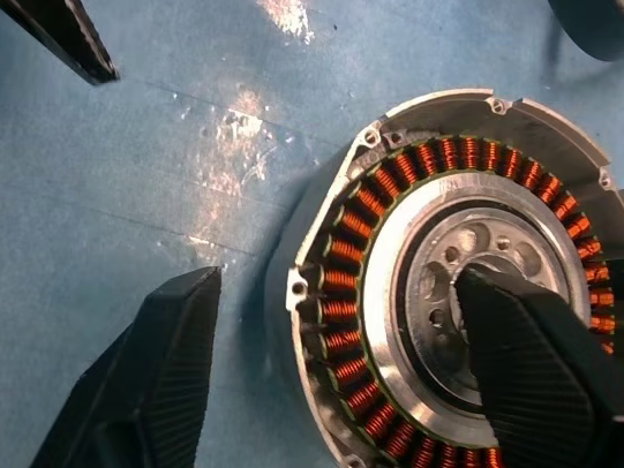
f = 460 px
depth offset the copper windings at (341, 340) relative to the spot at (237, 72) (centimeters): -3.0
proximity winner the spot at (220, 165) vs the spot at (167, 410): spot at (167, 410)
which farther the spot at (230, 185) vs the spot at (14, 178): spot at (230, 185)
